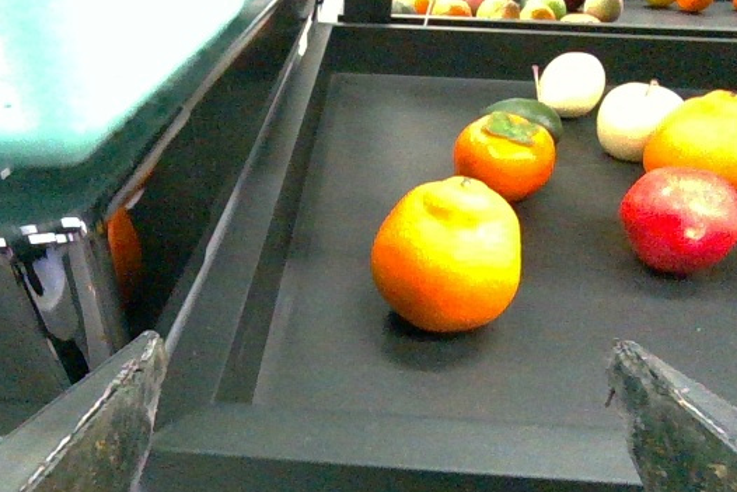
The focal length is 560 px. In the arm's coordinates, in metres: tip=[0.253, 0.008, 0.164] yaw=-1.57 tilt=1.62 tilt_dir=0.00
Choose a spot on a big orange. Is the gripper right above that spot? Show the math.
Big orange: at (444, 251)
Spot straight below the gripper: below the image
Gap right in the image ≈ 0.055 m
Gap up in the image ≈ 0.194 m
Image right, in the arm's axes = (cos(yaw), sin(yaw)) = (cos(-1.57), sin(-1.57)) = (0.001, -1.000)
Image up, in the arm's axes = (-sin(yaw), cos(yaw)) = (1.000, 0.001)
Move = gap right × image right + gap up × image up = 0.055 × (0.001, -1.000) + 0.194 × (1.000, 0.001) = (0.194, -0.055) m
Goal = tip + move = (0.253, 0.008) + (0.194, -0.055) = (0.447, -0.047) m
Length of the move = √(0.194² + (-0.055)²) = 0.202 m
Lined up (within 0.02 m)? 0.202 ≥ 0.02, so no
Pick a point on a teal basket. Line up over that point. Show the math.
Teal basket: at (72, 23)
Spot straight below the gripper: below the image
Gap right in the image ≈ -0.084 m
Gap up in the image ≈ 0.087 m
Image right, in the arm's axes = (cos(yaw), sin(yaw)) = (cos(-1.57), sin(-1.57)) = (0.001, -1.000)
Image up, in the arm's axes = (-sin(yaw), cos(yaw)) = (1.000, 0.001)
Move = gap right × image right + gap up × image up = -0.084 × (0.001, -1.000) + 0.087 × (1.000, 0.001) = (0.087, 0.084) m
Goal = tip + move = (0.253, 0.008) + (0.087, 0.084) = (0.340, 0.092) m
Length of the move = √(0.087² + 0.084²) = 0.121 m
Lined up already (within 0.02 m)? 0.121 ≥ 0.02, so no
